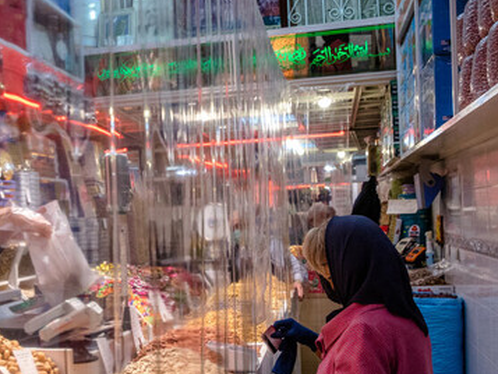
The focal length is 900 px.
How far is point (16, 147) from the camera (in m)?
3.092
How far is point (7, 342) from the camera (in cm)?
377.8
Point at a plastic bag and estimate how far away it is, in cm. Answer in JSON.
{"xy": [59, 260], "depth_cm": 333.9}
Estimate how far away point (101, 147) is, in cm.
338.7
